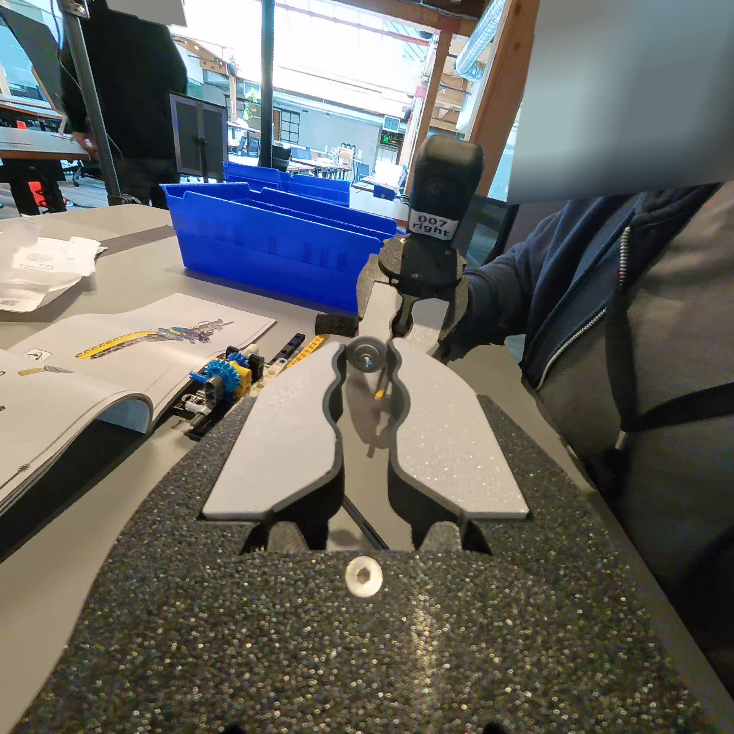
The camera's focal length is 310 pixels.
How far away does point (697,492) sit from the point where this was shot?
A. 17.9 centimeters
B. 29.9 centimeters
A
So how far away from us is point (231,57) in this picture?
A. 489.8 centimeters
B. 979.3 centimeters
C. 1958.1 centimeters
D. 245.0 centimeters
A
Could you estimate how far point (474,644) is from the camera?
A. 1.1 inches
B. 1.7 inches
B
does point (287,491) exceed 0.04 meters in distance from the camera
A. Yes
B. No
A
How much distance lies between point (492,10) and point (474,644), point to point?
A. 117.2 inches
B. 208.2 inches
B
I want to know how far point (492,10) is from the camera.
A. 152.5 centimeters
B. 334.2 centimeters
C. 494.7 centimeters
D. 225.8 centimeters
B
